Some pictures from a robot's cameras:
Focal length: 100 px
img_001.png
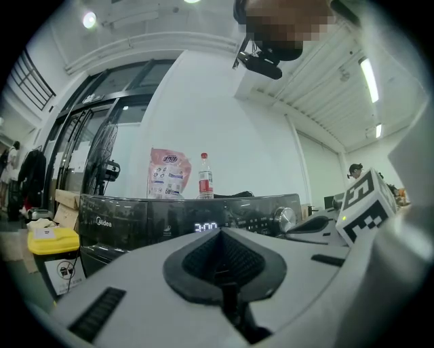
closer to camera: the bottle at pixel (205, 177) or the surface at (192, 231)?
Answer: The surface at (192, 231)
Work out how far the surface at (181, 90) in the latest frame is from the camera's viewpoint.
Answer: 1183 mm
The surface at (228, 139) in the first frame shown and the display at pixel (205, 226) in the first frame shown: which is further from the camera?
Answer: The surface at (228, 139) in the first frame shown
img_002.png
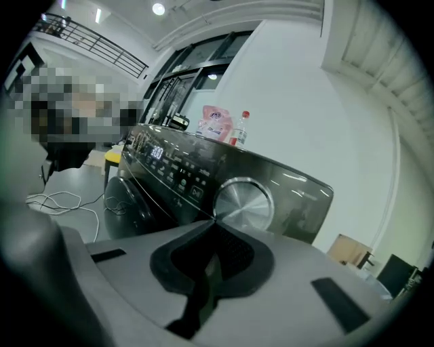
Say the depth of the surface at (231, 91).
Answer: 994 mm
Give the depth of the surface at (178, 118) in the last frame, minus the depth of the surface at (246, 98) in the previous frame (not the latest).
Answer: -523 mm
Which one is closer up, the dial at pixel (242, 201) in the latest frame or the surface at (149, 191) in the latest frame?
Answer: The dial at pixel (242, 201) in the latest frame
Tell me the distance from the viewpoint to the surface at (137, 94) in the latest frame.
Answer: 2590 mm
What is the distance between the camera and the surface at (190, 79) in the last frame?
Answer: 1821 mm
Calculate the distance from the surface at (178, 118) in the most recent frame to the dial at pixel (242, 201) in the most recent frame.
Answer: 1041 mm
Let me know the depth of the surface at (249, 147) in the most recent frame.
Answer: 880 mm
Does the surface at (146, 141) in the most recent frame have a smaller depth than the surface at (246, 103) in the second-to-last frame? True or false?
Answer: True
